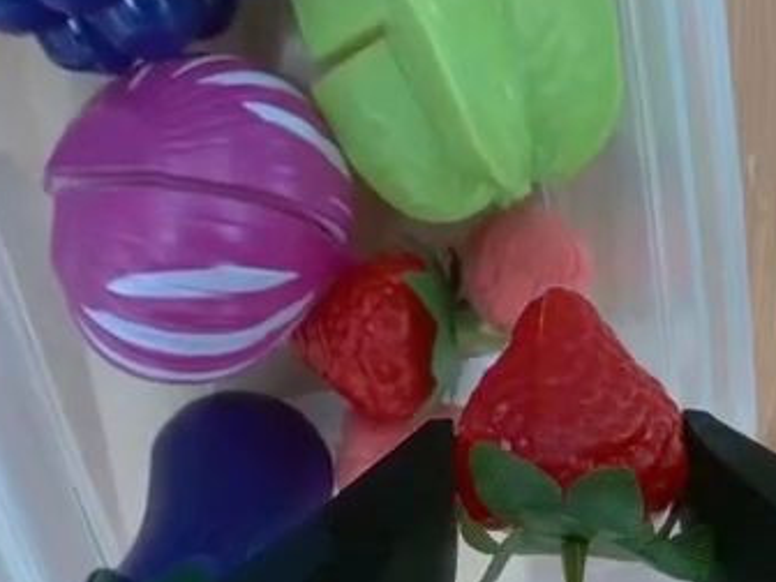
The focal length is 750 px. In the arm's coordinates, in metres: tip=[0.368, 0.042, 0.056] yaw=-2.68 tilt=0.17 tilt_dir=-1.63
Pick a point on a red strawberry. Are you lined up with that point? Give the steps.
Red strawberry: pixel (372, 338)
Going straight down, the gripper lands at: (564, 449)
Error right in the picture ~ -0.029 m
Error up in the picture ~ 0.011 m
Picture right, in the arm's axes = (cos(yaw), sin(yaw)) = (cos(-2.68), sin(-2.68)) = (-0.895, -0.445)
Picture up, in the arm's axes = (-sin(yaw), cos(yaw)) = (0.445, -0.895)
Move = error right * picture right + error up * picture up = -0.029 * (-0.895, -0.445) + 0.011 * (0.445, -0.895) = (0.031, 0.003) m
Goal = tip + move = (0.368, 0.042) + (0.031, 0.003) = (0.399, 0.045) m
Distance to move = sqrt(0.031**2 + 0.003**2) = 0.031 m
Lined up (within 0.02 m)? 0.031 >= 0.02, so no
